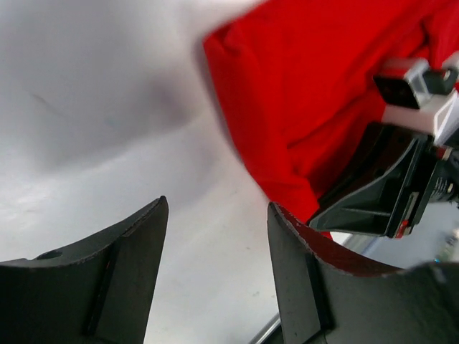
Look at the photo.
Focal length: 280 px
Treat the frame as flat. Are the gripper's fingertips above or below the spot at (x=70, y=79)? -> below
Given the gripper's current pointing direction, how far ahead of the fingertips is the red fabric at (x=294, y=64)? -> 4.7 inches
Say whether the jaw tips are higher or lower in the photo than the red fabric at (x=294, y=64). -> lower
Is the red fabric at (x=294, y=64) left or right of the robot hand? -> right
